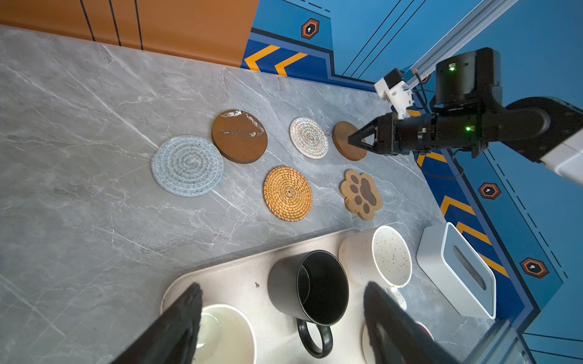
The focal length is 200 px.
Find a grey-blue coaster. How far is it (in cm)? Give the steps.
Position in the image: (187, 161)
Edges: (171, 192), (205, 138)
Size in pixels = sqrt((205 - 171)^2 + (192 - 138)^2) = 64 px
Real size ≈ 10.6 cm
Depth = focal length * real size / size in pixels = 200 * 10.6 / 64 = 33.1 cm
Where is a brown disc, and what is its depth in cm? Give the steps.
Position in the image: (240, 134)
Edges: (219, 114), (259, 158)
Size in pixels = sqrt((259 - 219)^2 + (158 - 114)^2) = 59 px
Real size ≈ 10.9 cm
Depth = focal length * real size / size in pixels = 200 * 10.9 / 59 = 36.9 cm
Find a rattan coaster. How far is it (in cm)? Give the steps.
Position in the image: (286, 187)
Edges: (288, 166), (288, 220)
Size in pixels = 220 - 166 = 54 px
Real size ≈ 10.5 cm
Depth = focal length * real size / size in pixels = 200 * 10.5 / 54 = 38.9 cm
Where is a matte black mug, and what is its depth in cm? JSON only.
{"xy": [306, 281], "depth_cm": 34.9}
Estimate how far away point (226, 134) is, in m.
0.385
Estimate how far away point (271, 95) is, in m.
0.494
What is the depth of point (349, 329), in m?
0.356
